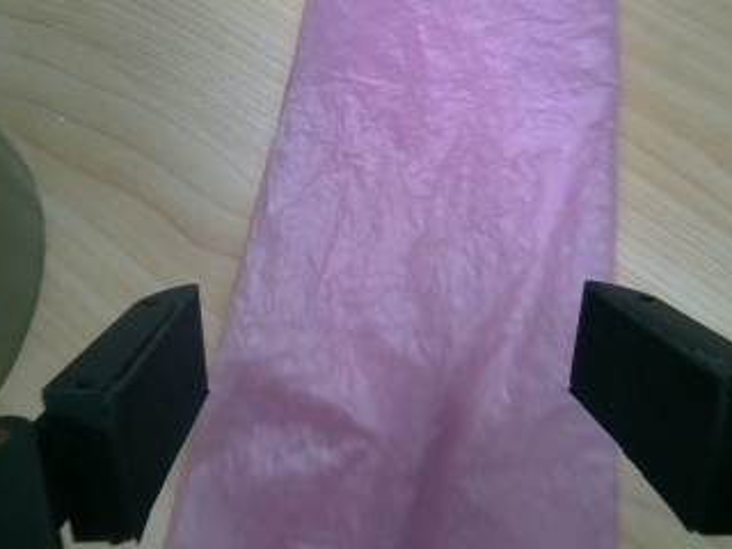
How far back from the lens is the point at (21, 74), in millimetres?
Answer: approx. 176 mm
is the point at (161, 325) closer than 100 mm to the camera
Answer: yes
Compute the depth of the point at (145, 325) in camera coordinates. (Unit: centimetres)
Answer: approx. 7.7 cm
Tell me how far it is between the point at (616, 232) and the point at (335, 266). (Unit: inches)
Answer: approx. 3.5 in
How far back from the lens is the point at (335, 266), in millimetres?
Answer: approx. 152 mm
